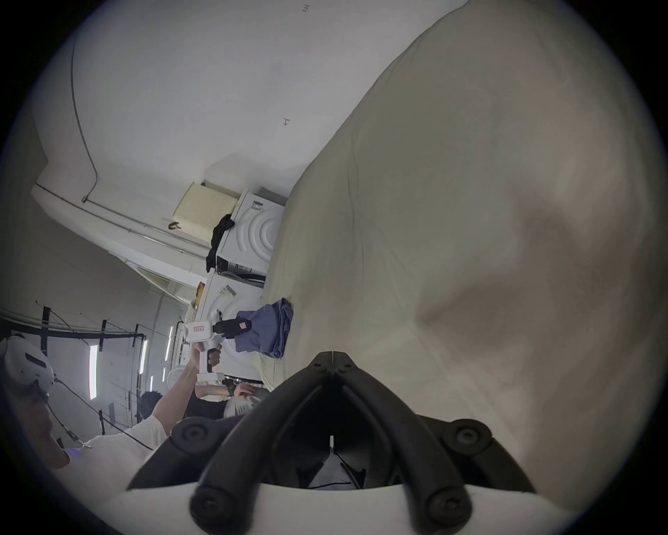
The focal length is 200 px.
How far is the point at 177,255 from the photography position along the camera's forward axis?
64.26 inches

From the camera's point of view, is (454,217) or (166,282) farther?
(166,282)

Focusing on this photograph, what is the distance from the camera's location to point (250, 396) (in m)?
0.889

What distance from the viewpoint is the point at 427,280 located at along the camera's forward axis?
0.567ft

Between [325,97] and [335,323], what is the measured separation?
1.053 metres

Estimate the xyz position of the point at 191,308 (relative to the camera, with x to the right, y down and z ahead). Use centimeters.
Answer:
(-103.8, 29.2, 117.9)

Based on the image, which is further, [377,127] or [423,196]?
[377,127]

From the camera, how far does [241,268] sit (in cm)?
117.5

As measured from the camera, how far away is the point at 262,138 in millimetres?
1019

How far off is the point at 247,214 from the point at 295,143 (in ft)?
1.886

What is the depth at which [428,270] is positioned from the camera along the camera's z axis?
0.175m

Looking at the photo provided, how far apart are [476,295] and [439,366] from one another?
6.3cm

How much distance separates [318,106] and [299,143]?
0.930ft

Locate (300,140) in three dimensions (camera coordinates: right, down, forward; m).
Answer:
(-0.206, -0.769, 1.024)

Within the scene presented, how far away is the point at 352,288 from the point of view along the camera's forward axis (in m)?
0.283

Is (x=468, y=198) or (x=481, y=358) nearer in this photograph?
(x=481, y=358)

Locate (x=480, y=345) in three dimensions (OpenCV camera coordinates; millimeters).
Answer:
(105, 55, 110)

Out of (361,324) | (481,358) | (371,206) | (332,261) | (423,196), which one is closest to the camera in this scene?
(481,358)

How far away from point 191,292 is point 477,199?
4.552 meters

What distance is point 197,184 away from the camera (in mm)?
1298

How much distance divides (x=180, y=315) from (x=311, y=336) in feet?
15.894

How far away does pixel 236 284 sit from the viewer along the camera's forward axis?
1.096m

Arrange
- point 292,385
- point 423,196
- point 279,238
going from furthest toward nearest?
point 279,238
point 423,196
point 292,385
